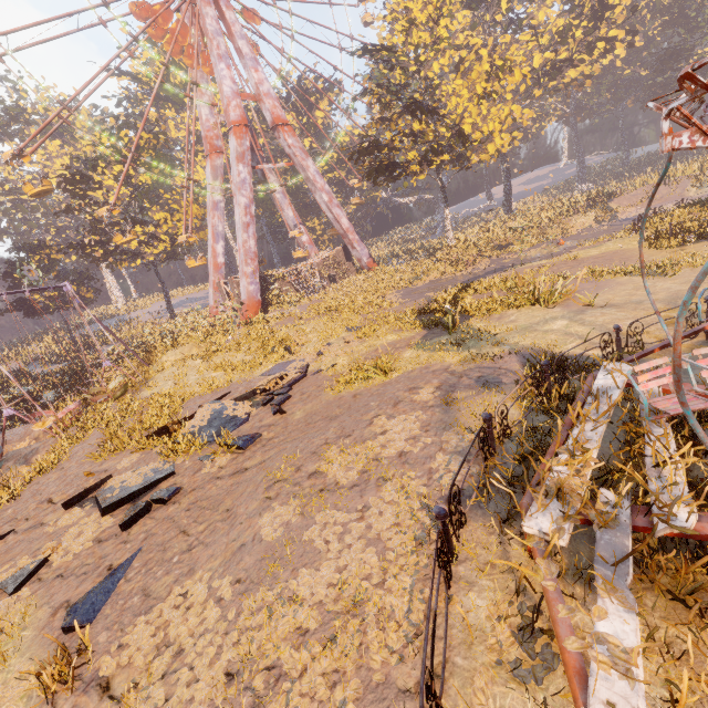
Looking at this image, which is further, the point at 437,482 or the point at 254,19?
the point at 254,19

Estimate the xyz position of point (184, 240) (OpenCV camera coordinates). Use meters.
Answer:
(-14.88, -9.93, 31.02)

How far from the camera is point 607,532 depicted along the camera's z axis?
3.11m

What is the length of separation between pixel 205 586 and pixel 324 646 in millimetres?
2280

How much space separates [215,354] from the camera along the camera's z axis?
2008 cm

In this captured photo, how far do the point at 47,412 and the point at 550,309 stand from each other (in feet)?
70.4

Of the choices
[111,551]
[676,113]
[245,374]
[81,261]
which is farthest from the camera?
[81,261]

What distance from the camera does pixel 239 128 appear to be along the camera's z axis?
29.2 m

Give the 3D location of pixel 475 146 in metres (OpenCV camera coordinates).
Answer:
(9.82, -16.81, 28.69)

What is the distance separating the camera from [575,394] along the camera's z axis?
237 inches

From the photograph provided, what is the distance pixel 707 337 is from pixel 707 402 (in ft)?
18.4

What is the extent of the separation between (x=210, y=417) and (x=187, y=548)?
5.48 metres

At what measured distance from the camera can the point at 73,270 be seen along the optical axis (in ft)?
130

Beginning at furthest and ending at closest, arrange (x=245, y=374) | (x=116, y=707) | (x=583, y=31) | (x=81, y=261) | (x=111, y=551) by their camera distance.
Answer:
(x=81, y=261), (x=583, y=31), (x=245, y=374), (x=111, y=551), (x=116, y=707)

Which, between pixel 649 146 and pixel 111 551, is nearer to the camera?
pixel 111 551

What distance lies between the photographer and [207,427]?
1060 cm

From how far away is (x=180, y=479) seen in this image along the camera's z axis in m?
8.35

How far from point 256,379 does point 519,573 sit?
39.7 feet

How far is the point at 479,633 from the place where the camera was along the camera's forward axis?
131 inches

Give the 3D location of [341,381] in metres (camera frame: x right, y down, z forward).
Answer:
(-0.40, 0.86, 11.24)

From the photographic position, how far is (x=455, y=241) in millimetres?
32688

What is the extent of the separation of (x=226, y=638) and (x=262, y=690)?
2.80ft

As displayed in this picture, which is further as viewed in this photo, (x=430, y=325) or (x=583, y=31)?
(x=583, y=31)
